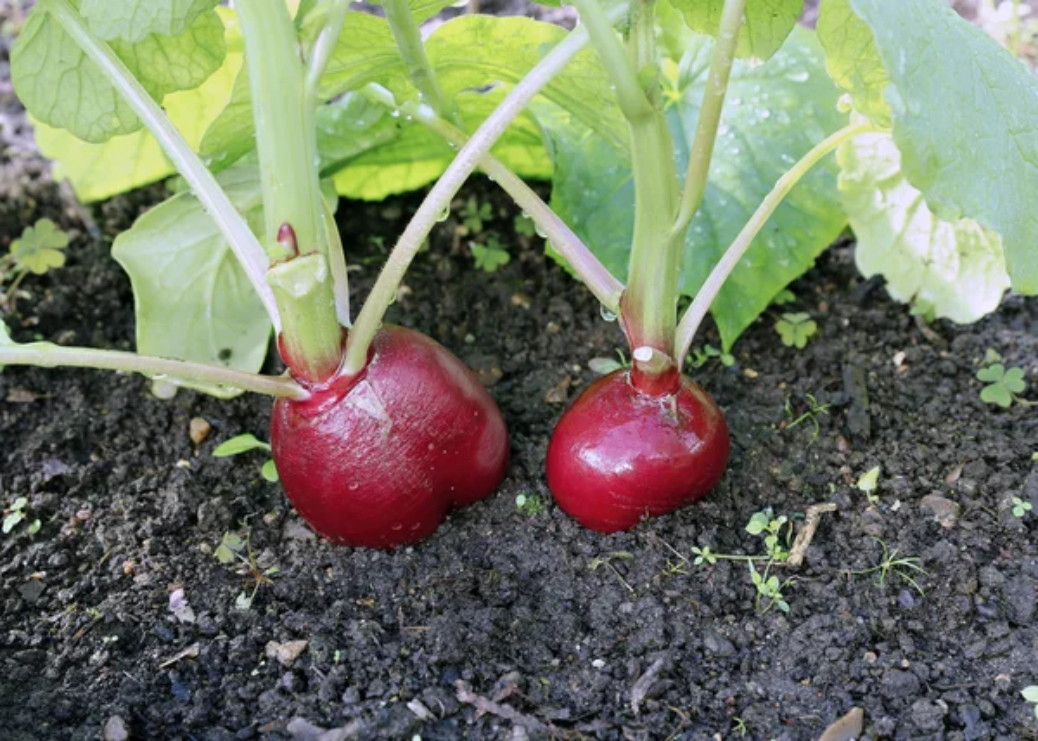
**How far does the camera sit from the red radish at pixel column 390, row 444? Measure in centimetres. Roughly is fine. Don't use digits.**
Thirty-seven centimetres

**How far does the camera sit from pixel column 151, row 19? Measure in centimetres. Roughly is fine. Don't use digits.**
Thirty-five centimetres

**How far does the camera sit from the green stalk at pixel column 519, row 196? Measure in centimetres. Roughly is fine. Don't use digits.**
Thirty-eight centimetres

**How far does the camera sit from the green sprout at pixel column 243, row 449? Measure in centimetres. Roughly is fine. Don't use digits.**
Forty-one centimetres

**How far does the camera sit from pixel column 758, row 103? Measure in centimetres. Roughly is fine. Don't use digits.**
Forty-four centimetres

